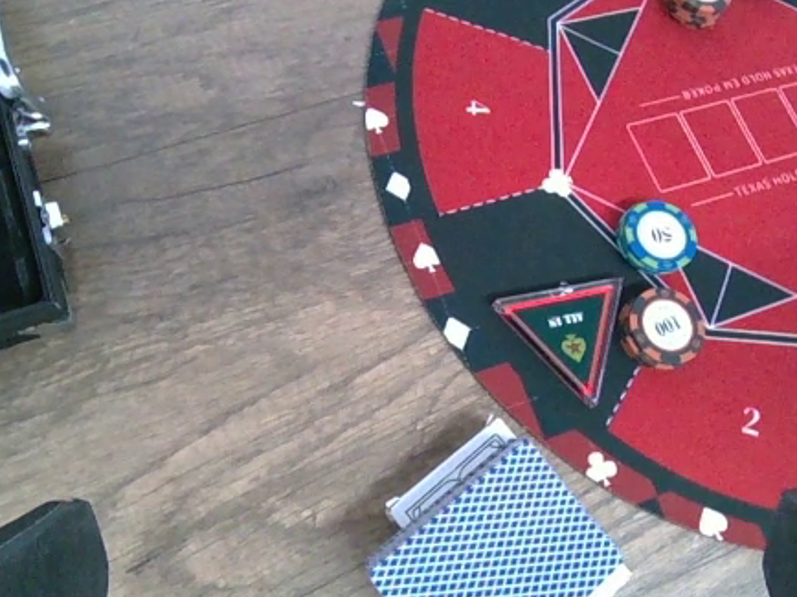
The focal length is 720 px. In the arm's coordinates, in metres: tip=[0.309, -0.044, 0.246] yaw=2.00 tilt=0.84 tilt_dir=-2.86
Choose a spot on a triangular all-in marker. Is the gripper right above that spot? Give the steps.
Triangular all-in marker: pixel (564, 322)
Spot straight below the gripper: (355, 565)
Offset right in the image: about 0.101 m
Offset up in the image: about 0.113 m
Image right, in the arm's axes = (cos(yaw), sin(yaw)) = (cos(2.00), sin(2.00)) = (-0.416, 0.909)
Image up, in the arm's axes = (-sin(yaw), cos(yaw)) = (-0.909, -0.416)
Move = offset right * image right + offset up * image up = 0.101 * (-0.416, 0.909) + 0.113 * (-0.909, -0.416) = (-0.145, 0.045) m
New position = tip + move = (0.309, -0.044) + (-0.145, 0.045) = (0.164, 0.001) m
Distance to move = sqrt((-0.145)^2 + 0.045^2) = 0.152 m
Lined up (within 0.02 m)? 0.152 >= 0.02, so no
